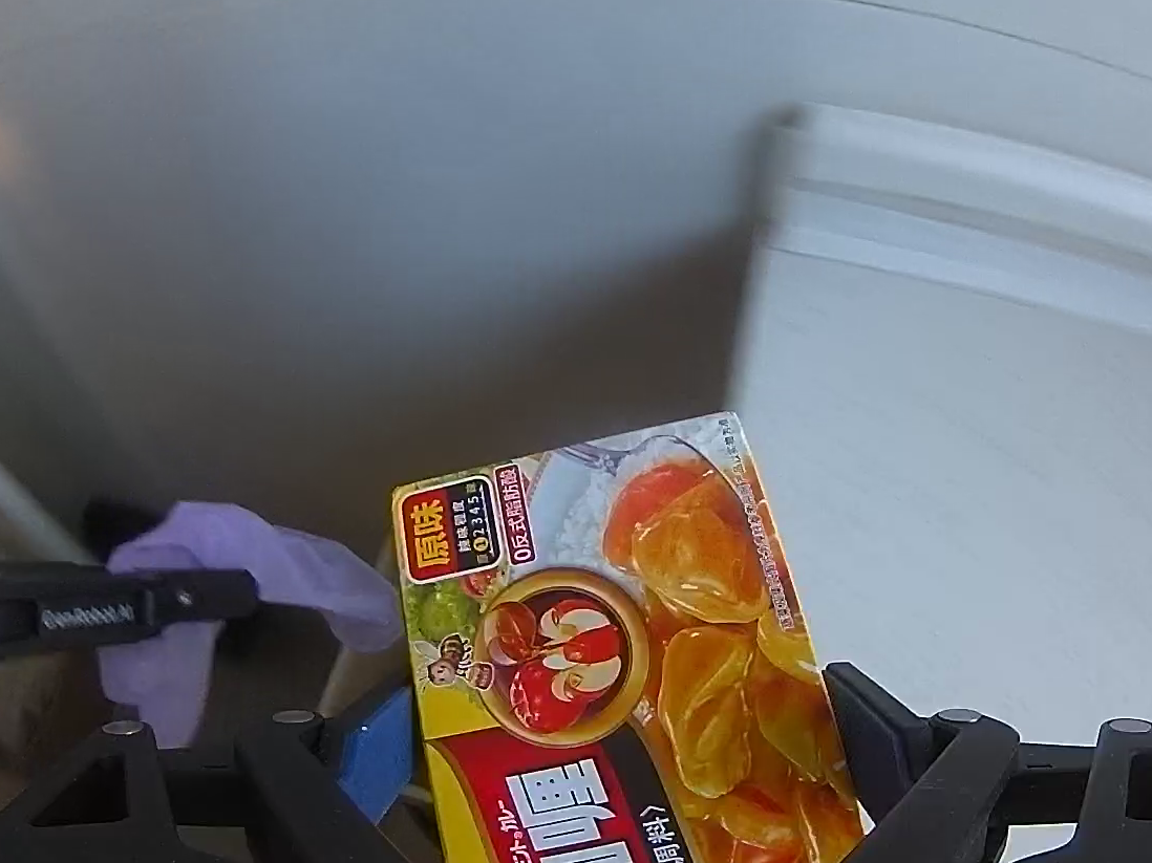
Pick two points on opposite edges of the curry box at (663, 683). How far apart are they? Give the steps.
True size ≈ 6.1 cm
Edge pixels: (423, 735), (812, 651)
Size in the image = √((812 − 423)² + (735 − 651)²) = 398 px
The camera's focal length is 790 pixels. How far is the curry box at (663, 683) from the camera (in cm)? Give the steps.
Distance from the camera = focal length × true size ÷ size in the image = 790 × 6.1 ÷ 398 = 12.1 cm
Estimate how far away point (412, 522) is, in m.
0.132
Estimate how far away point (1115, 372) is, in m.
0.286
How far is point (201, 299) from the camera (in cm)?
48.5
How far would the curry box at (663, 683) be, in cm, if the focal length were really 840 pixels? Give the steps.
Distance from the camera = focal length × true size ÷ size in the image = 840 × 6.1 ÷ 398 = 12.9 cm
